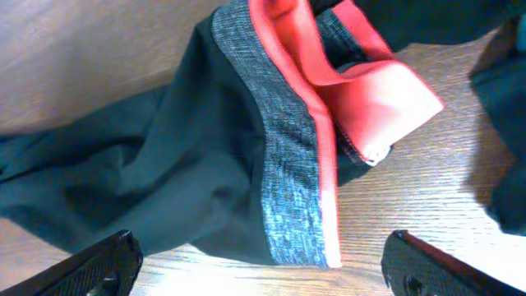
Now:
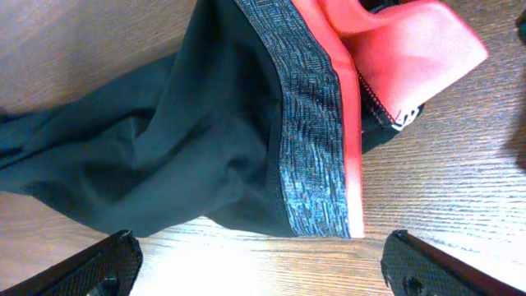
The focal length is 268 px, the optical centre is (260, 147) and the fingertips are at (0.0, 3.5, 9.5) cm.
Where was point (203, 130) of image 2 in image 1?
[190, 161]
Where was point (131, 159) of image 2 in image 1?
[117, 186]
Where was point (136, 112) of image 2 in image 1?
[125, 140]
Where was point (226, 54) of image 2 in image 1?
[213, 93]
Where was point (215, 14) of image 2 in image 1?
[204, 57]
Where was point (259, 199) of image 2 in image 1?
[242, 228]
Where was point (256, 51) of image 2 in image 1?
[242, 92]
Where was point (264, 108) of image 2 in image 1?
[248, 144]
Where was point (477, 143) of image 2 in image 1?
[441, 179]
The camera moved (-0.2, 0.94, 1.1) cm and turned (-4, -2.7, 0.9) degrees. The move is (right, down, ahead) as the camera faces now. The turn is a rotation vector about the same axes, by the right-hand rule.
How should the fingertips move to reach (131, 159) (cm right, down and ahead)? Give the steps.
Same point in image 1: (117, 186)
Lens distortion: small
With the camera's turn undone = (117, 186) rotated by (4, 2.7, -0.9) degrees = (134, 168)
Disparity in y = 168 - 159 = 9 px, too small to triangulate
Depth ≈ 26.7 cm
Right of the camera = (x - centre x) * depth / focal length = (131 - 260) * 26.7 / 268 = -12.9 cm
Down from the camera = (y - centre y) * depth / focal length = (159 - 147) * 26.7 / 268 = 1.2 cm
Offset = (right, down, depth) - fingertips = (-12.9, 1.2, 26.7) - (0.0, 3.5, 9.5) = (-12.9, -2.3, 17.2) cm
Between the fingers? no
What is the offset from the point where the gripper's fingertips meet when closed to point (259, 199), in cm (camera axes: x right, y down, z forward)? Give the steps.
Same point in image 1: (242, 228)
Lens distortion: small
With the camera's turn undone = (242, 228) rotated by (4, 2.7, -0.9) degrees = (256, 208)
Disparity in y = 208 - 199 = 9 px, too small to triangulate
Depth ≈ 21.0 cm
Right of the camera = (x - centre x) * depth / focal length = (259 - 260) * 21.0 / 268 = -0.1 cm
Down from the camera = (y - centre y) * depth / focal length = (199 - 147) * 21.0 / 268 = 4.1 cm
Offset = (right, down, depth) - fingertips = (-0.1, 4.1, 21.0) - (0.0, 3.5, 9.5) = (-0.1, 0.6, 11.5) cm
Between the fingers? no
